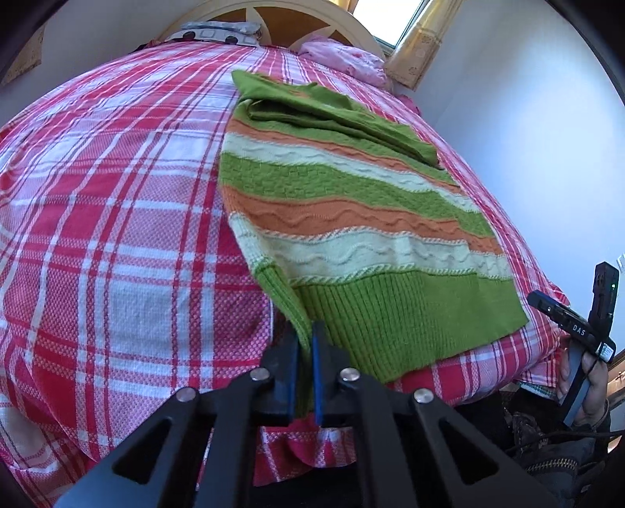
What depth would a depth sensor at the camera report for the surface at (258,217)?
Approximately 156 millimetres
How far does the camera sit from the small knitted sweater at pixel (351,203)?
Approximately 191 millimetres
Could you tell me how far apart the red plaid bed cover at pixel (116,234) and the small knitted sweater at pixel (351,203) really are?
Approximately 177 millimetres
